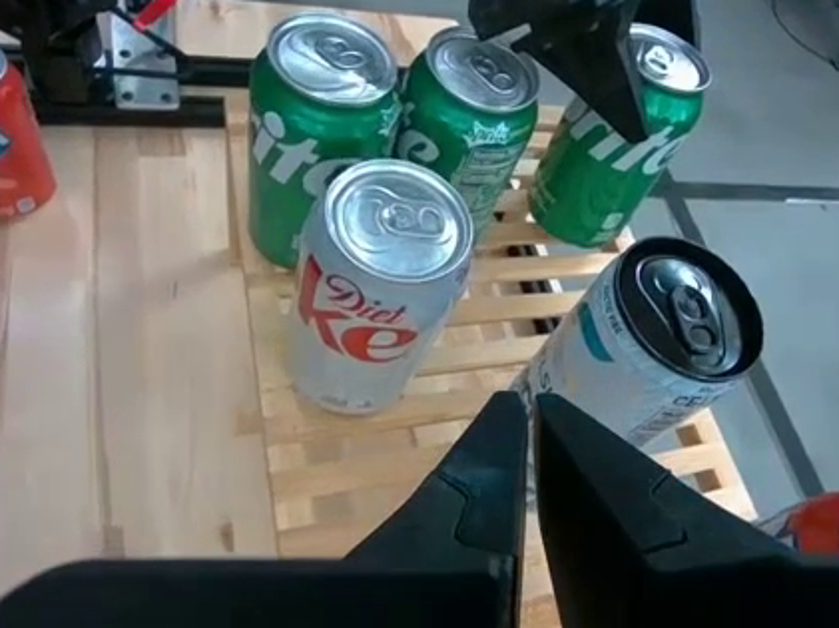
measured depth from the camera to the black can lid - 20.7cm
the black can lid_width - 5.3cm
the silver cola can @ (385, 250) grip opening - 6.0cm
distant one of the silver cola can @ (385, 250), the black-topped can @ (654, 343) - the silver cola can
